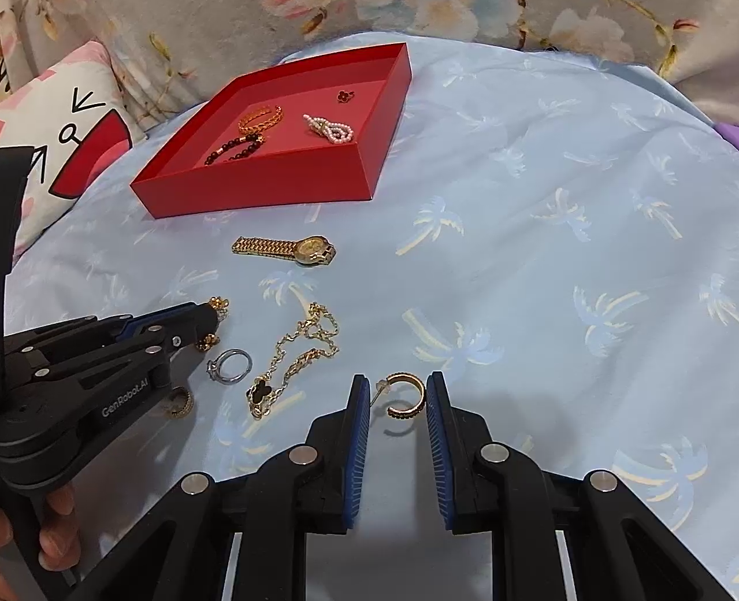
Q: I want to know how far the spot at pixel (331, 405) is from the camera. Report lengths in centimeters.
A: 15.2 cm or so.
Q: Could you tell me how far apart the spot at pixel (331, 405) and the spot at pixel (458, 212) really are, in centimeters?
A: Approximately 14.6 cm.
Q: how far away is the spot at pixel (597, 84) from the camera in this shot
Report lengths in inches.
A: 11.4 in, roughly.
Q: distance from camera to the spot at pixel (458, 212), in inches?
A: 8.8 in or so.
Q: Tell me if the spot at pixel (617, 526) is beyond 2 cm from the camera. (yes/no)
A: Yes
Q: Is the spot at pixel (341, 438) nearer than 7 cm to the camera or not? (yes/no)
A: No
